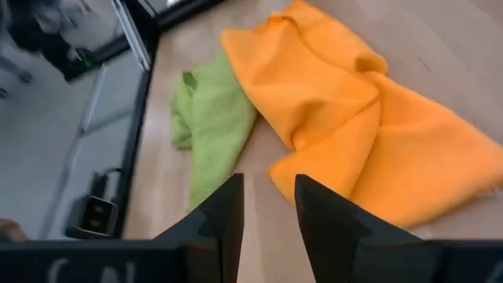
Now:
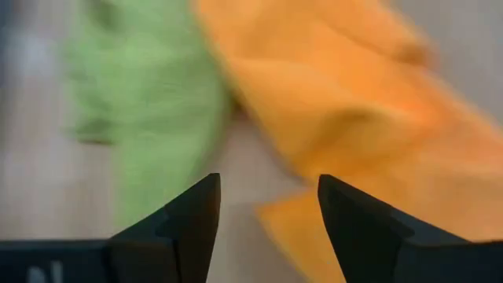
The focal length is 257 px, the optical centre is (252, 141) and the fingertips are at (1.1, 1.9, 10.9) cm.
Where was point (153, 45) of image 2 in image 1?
[211, 88]
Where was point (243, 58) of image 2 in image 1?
[257, 86]
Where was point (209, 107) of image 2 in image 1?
[242, 117]
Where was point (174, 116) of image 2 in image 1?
[222, 125]
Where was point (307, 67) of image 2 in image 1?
[296, 85]
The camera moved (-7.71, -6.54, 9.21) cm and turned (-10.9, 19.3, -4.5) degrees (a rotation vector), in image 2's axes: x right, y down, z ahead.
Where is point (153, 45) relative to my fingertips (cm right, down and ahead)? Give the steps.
Same point in image 1: (211, 88)
Lens distortion: small
With the camera's turn undone = (211, 88) rotated by (10.9, -19.3, 4.5) degrees = (114, 16)
Disparity in x = 114 − 153 = -39 px
Pixels from centre = 114 − 252 = -138 px
Depth = (focal length × move right − pixels from centre × move ahead) ÷ disparity = (257 × (-7.71) − (-138) × 9.21) ÷ (-39) = (-1981.47 − (-1270.98)) ÷ (-39) = -710.49 ÷ (-39) = 18.2 cm
Right of the camera = (x − centre x) × depth ÷ focal length = (153 − 252) × 18.2 ÷ 257 = -7.0 cm
Down from the camera = (y − centre y) × depth ÷ focal length = (45 − 141) × 18.2 ÷ 257 = -6.8 cm
From the fingertips = (right, down, depth) − fingertips = (-7.0, -6.8, 18.2) − (1.1, 1.9, 10.9) = (-8.1, -8.7, 7.3) cm
Between the fingers? no
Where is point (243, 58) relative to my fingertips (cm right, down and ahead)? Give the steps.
Same point in image 1: (257, 86)
Lens distortion: small
With the camera's turn undone = (257, 86) rotated by (10.9, -19.3, 4.5) degrees = (172, 24)
Disparity in x = 172 − 243 = -71 px
Pixels from centre = 172 − 252 = -80 px
Depth = (focal length × move right − pixels from centre × move ahead) ÷ disparity = (257 × (-7.71) − (-80) × 9.21) ÷ (-71) = (-1981.47 − (-736.8)) ÷ (-71) = -1244.67 ÷ (-71) = 17.5 cm
Right of the camera = (x − centre x) × depth ÷ focal length = (243 − 252) × 17.5 ÷ 257 = -0.6 cm
Down from the camera = (y − centre y) × depth ÷ focal length = (58 − 141) × 17.5 ÷ 257 = -5.7 cm
From the fingertips = (right, down, depth) − fingertips = (-0.6, -5.7, 17.5) − (1.1, 1.9, 10.9) = (-1.7, -7.6, 6.6) cm
Between the fingers? no
